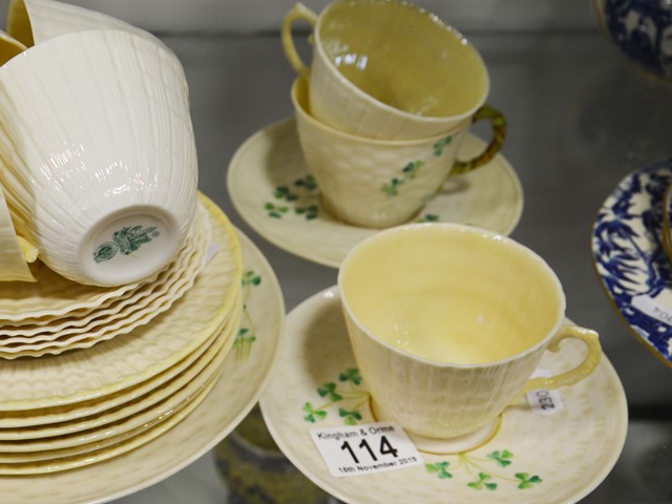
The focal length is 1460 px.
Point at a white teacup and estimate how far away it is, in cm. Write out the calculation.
Pixel: (96, 153)
Edge pixels: (66, 34), (127, 281)
Apparent span = √((127 - 66)² + (281 - 34)²) = 254 px
Real span ≈ 9.7 cm
Distance = focal length · real span / apparent span = 1460 · 9.7 / 254 = 55.8 cm
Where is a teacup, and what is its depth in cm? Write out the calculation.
Pixel: (454, 328)
Edge pixels: (338, 279), (582, 378)
Apparent span = √((582 - 338)² + (378 - 279)²) = 263 px
Real span ≈ 11.5 cm
Distance = focal length · real span / apparent span = 1460 · 11.5 / 263 = 63.8 cm
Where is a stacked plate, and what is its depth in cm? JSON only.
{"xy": [36, 363], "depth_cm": 57.7}
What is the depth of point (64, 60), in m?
0.553
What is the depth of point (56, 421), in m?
0.558
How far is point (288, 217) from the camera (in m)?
0.746
